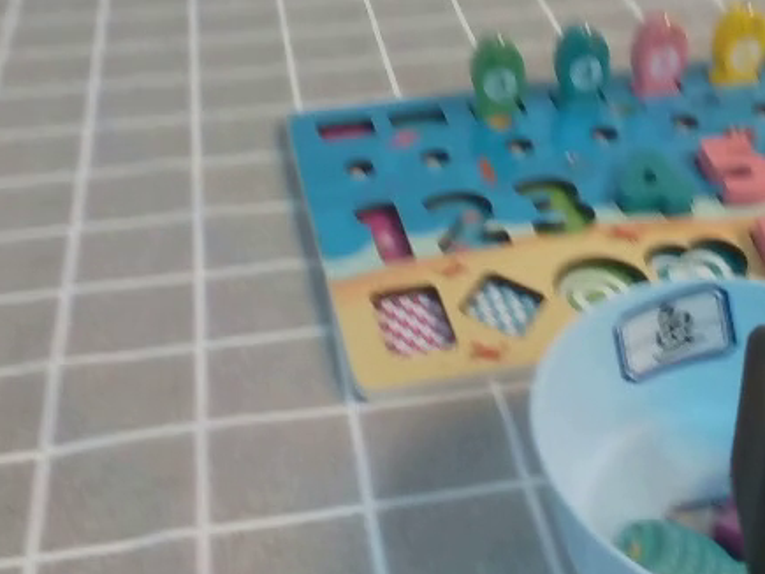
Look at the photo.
### Taking max over x of the image's centre point and the pale blue bowl at (635, 388), which would be picked, the centre or the object?
The object.

### Suppose the brighter green fish peg at (495, 66) is dragged straight away from the small teal fish-shaped wooden peg at (663, 546). Which way does it move in the camera's view, left or right?
Left.

### From the camera's view, does putting your hand on the left side of the brighter green fish peg at (495, 66) and pushing move the brighter green fish peg at (495, 66) toward the small teal fish-shaped wooden peg at (663, 546)?
Yes.

### For someone facing the lens head-on, which arm, left or right, would have to reach across their body to touch the pale blue bowl at (635, 388)?
Right.

